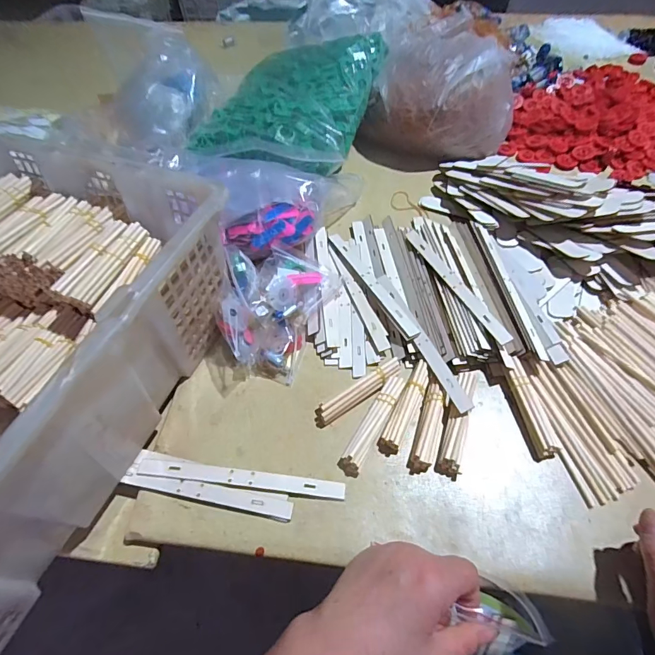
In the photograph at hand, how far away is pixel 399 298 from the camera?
0.488 m

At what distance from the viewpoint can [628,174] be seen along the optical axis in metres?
0.629

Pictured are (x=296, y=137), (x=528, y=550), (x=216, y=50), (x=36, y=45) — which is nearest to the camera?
(x=528, y=550)

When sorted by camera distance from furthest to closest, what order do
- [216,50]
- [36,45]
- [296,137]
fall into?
[36,45]
[216,50]
[296,137]

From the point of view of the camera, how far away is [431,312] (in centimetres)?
47.3

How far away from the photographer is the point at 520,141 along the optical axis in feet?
2.272

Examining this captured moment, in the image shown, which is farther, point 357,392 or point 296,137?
point 296,137

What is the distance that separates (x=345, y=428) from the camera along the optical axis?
0.420m

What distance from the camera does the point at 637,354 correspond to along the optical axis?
17.06 inches

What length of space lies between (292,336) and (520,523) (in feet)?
0.937

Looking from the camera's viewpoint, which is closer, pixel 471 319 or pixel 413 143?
pixel 471 319

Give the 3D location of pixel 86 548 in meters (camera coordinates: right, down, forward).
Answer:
(-0.219, 0.201, 0.369)

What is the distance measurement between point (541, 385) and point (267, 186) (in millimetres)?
385

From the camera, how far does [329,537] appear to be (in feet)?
1.185

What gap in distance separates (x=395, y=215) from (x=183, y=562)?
0.935 meters

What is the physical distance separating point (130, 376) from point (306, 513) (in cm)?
19.8

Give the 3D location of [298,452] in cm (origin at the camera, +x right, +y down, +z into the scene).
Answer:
(-2.9, 12.5, 40.8)

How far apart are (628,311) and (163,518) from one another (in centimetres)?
53.2

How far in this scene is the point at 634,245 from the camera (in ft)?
1.592

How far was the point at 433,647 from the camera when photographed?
27.7 cm

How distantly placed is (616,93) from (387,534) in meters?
0.862

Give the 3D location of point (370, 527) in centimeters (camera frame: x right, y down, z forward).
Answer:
(3.8, 18.0, 36.7)
